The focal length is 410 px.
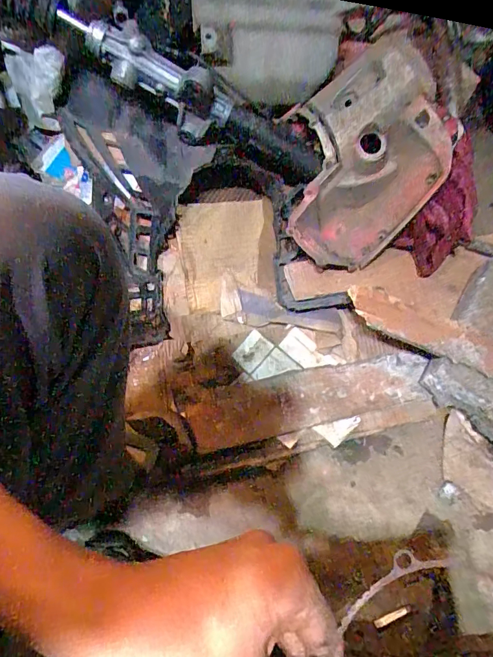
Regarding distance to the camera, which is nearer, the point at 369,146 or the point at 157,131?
the point at 369,146

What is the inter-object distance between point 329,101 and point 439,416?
54.6cm

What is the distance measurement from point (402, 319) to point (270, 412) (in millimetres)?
242

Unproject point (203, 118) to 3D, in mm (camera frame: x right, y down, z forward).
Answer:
(-69, -337, 660)

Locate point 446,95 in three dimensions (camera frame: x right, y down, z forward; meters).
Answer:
(0.349, -0.407, 0.718)

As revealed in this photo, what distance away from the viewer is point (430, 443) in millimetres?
654

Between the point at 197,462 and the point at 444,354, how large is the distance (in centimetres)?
39.5

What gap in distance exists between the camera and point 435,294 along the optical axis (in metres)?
0.728

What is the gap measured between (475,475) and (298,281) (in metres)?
0.414

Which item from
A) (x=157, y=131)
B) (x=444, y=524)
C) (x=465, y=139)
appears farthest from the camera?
(x=157, y=131)

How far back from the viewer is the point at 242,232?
74.2 centimetres

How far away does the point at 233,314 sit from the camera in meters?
0.711

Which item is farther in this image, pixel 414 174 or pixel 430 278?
pixel 430 278

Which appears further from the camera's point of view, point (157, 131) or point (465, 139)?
point (157, 131)

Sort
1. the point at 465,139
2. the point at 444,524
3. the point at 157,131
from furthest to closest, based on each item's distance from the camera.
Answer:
the point at 157,131, the point at 465,139, the point at 444,524

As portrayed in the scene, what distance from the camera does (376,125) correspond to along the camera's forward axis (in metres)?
0.649

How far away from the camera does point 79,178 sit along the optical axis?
65.1 centimetres

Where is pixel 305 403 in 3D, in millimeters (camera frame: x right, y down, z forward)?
(91, 116, 638)

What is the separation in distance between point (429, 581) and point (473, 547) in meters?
0.082

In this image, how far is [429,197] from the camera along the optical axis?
2.132 feet

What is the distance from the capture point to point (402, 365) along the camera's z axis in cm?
67.4

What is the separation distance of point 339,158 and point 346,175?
29 millimetres

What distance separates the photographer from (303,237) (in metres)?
0.722
